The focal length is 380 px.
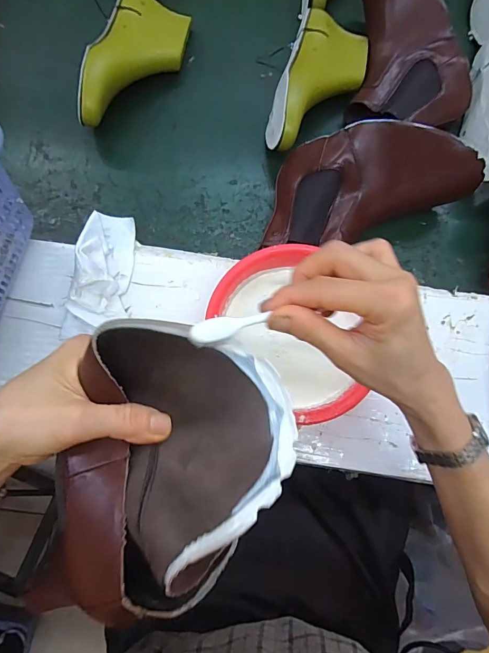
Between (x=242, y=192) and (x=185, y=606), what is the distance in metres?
0.50

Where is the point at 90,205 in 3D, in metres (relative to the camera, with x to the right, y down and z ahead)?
(-0.224, -0.176, 0.558)

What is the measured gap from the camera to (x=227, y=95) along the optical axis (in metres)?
0.61

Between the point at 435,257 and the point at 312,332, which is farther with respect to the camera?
the point at 435,257

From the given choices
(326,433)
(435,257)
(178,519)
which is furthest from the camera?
(435,257)

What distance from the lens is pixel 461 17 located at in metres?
0.67

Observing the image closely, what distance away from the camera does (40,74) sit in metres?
0.62

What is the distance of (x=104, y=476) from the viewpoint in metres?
0.24

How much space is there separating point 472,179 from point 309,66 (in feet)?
0.90

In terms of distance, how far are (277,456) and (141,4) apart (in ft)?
2.29

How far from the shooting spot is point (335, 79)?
56.3 cm

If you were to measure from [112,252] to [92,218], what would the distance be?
46mm

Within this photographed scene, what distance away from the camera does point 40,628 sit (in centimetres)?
100.6

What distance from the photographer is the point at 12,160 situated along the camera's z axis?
0.57 metres

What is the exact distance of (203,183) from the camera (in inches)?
22.52

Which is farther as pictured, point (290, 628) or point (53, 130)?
point (53, 130)

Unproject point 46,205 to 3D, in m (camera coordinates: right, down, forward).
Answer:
(-0.287, -0.175, 0.554)

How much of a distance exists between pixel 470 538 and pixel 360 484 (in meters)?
0.21

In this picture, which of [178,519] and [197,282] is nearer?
[178,519]

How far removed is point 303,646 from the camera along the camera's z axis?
25.0cm

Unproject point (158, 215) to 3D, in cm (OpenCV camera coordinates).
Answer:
(-12.5, -16.1, 55.6)

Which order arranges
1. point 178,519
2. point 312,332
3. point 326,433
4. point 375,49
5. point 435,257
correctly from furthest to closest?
point 375,49 > point 435,257 > point 326,433 > point 312,332 > point 178,519

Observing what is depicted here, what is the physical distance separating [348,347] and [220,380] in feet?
0.29
